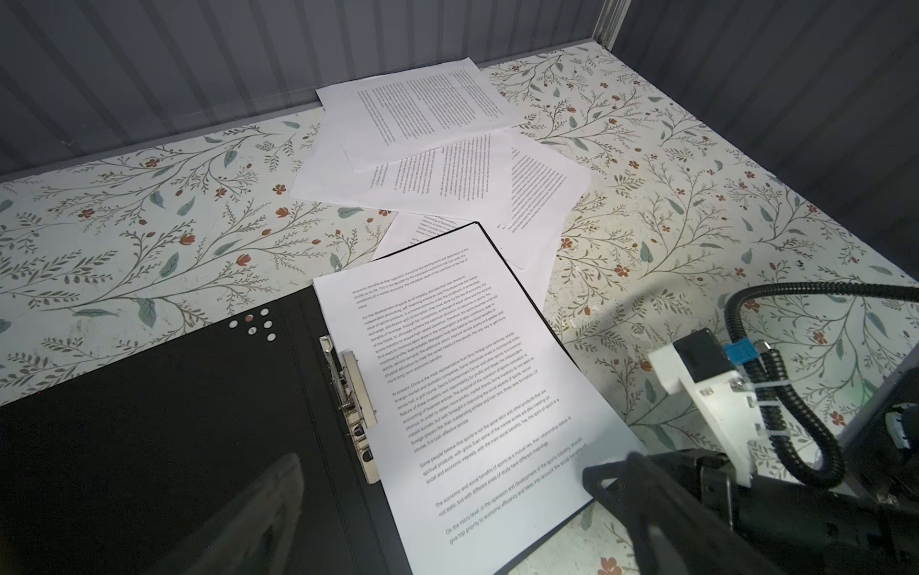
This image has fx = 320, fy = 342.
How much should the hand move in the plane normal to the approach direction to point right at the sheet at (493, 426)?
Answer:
Right by 3.4 cm, down by 15.9 cm
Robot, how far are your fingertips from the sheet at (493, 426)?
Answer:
Roughly 22.6 cm
